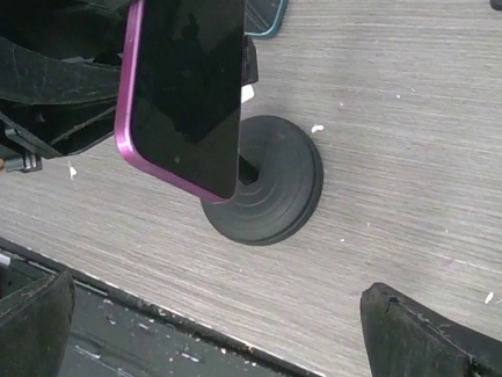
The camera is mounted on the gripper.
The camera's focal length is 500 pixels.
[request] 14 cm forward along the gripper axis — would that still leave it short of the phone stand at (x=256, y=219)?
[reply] yes
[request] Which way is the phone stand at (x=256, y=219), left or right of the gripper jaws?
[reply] right
